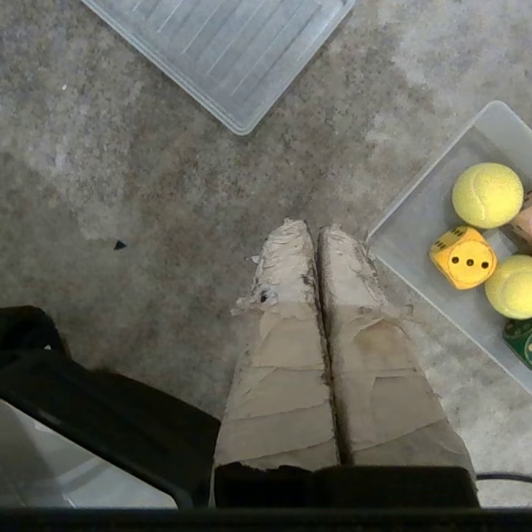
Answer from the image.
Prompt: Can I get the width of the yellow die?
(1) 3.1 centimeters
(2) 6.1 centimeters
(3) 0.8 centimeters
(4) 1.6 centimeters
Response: 2

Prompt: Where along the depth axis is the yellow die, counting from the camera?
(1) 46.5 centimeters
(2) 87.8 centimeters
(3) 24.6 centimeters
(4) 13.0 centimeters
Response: 1

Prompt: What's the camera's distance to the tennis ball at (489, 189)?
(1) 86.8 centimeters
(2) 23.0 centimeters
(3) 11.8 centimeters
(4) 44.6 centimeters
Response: 4

